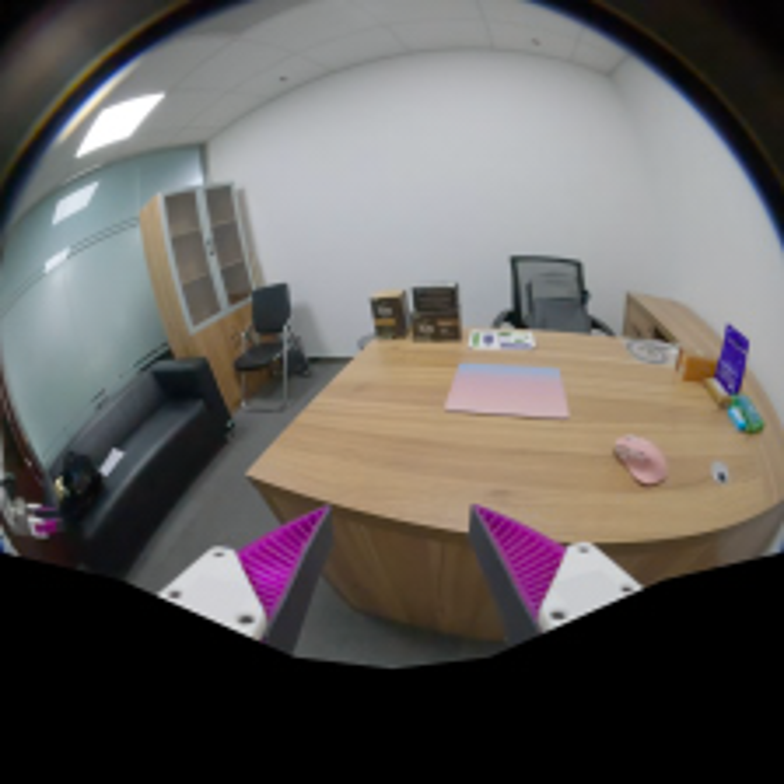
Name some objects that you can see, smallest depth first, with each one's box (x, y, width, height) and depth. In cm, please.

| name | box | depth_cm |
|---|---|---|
| pink computer mouse | [612, 434, 56, 52] | 35.8 |
| pink mouse pad | [444, 364, 126, 56] | 64.6 |
| brown cardboard box | [410, 284, 48, 31] | 87.7 |
| brown cardboard box | [413, 312, 49, 31] | 91.9 |
| brown cardboard box | [371, 290, 39, 50] | 94.5 |
| wooden cabinet | [623, 294, 56, 49] | 114.0 |
| black mesh office chair | [494, 256, 118, 80] | 134.2 |
| wooden cabinet | [140, 186, 119, 224] | 167.2 |
| black mesh office chair | [234, 284, 74, 129] | 250.5 |
| black bag | [287, 346, 21, 28] | 255.8 |

